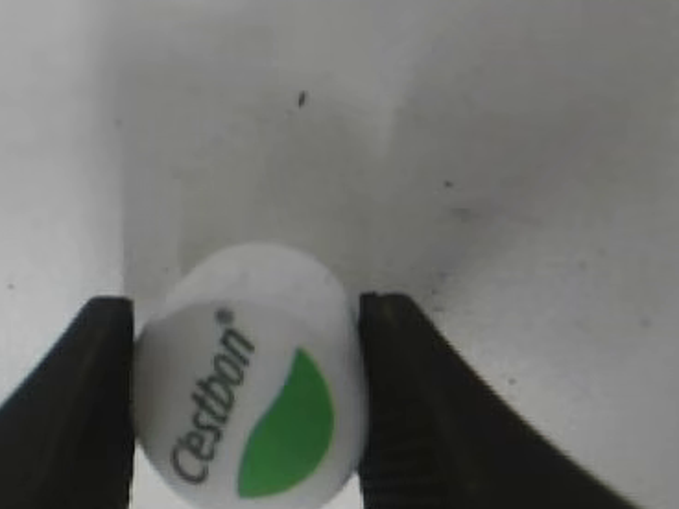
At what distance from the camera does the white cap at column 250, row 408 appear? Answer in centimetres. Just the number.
11.1

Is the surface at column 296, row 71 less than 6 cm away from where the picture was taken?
no

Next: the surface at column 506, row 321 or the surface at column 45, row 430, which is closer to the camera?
surface at column 45, row 430

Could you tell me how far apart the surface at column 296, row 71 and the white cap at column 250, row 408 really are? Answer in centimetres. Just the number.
4.3

